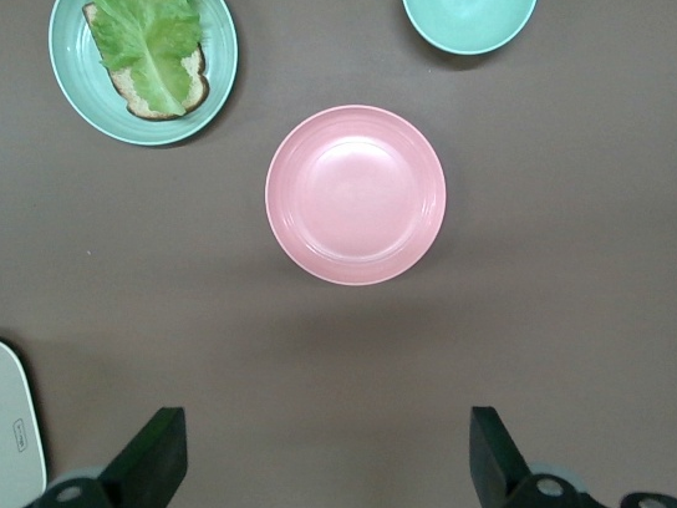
Can you tell whether the pink plate located at <354, 192> is broader than 10 inches? (yes/no) -> no
